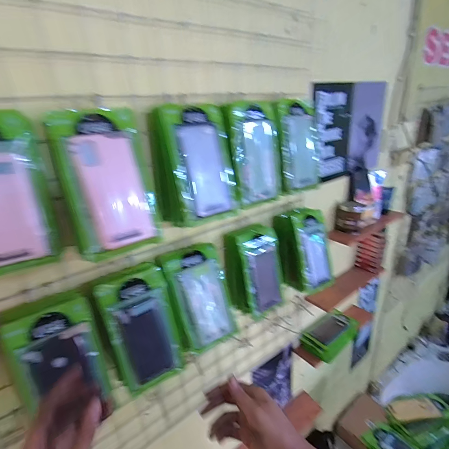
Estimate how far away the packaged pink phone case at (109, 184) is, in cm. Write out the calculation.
Edges: (81, 109), (118, 254)
Real size: about 21.8 cm
Size in the image = sqrt((118 - 81)^2 + (254 - 109)^2) = 150 px
Focal length: about 270 px
Depth = focal length * real size / size in the image = 270 * 21.8 / 150 = 39.2 cm
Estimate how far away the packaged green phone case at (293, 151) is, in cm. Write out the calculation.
Edges: (292, 99), (303, 189)
Real size: about 21.5 cm
Size in the image = sqrt((303 - 292)^2 + (189 - 99)^2) = 91 px
Depth = focal length * real size / size in the image = 270 * 21.5 / 91 = 63.8 cm
